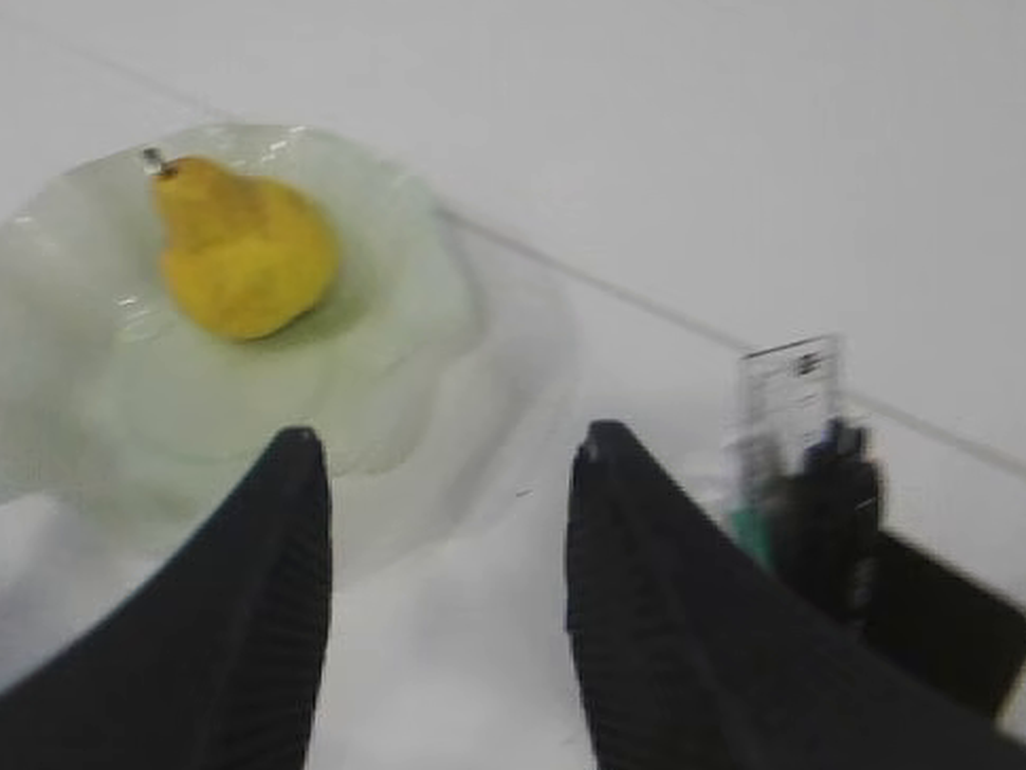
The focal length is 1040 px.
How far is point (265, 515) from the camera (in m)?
0.094
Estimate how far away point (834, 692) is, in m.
0.068
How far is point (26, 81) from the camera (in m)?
0.648
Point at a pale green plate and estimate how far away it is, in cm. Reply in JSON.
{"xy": [49, 405], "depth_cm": 43.8}
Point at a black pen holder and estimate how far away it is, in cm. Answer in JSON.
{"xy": [923, 625], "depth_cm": 23.7}
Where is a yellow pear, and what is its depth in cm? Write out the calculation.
Position in the image: (240, 250)
Endpoints: (160, 251), (332, 225)
Size in the image = √((332 − 160)² + (251 − 225)²) = 174 px
Actual size ≈ 7.2 cm
Distance = focal length × actual size ÷ size in the image = 1040 × 7.2 ÷ 174 = 43.0 cm
